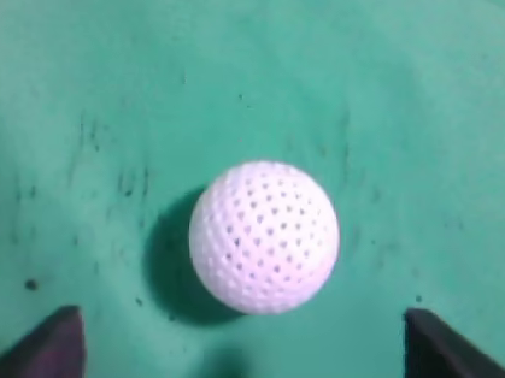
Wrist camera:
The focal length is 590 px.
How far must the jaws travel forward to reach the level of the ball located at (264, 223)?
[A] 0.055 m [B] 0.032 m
[B] 0.032 m

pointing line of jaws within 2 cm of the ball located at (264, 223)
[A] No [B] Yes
[B] Yes

